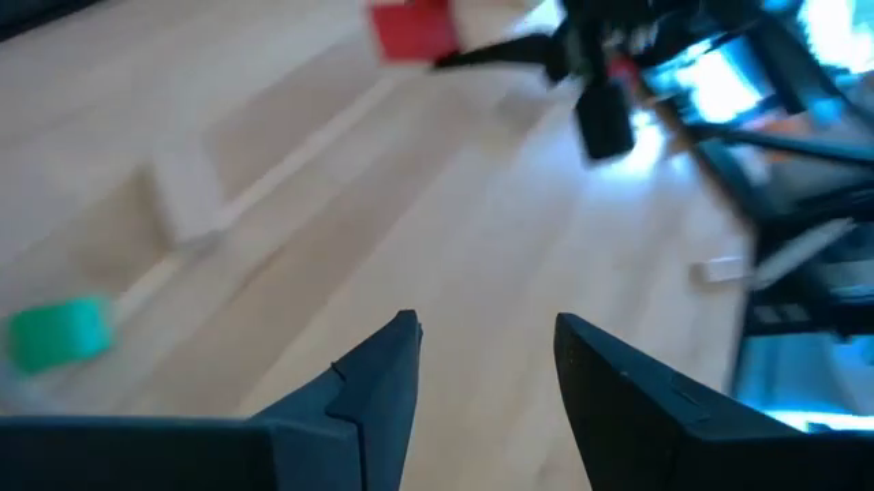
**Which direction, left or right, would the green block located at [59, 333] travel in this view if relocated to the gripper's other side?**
right

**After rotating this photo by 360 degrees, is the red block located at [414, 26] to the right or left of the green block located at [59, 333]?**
right

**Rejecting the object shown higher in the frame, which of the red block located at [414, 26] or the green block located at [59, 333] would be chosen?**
the green block

